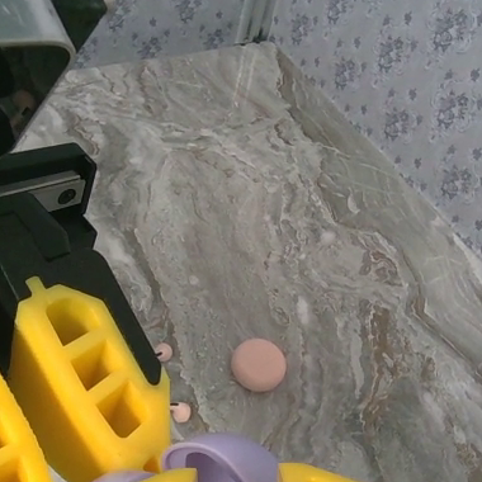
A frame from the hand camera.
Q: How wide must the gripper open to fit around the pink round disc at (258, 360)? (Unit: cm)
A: 4.8cm
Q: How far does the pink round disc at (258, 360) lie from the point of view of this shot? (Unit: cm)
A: 44.2cm
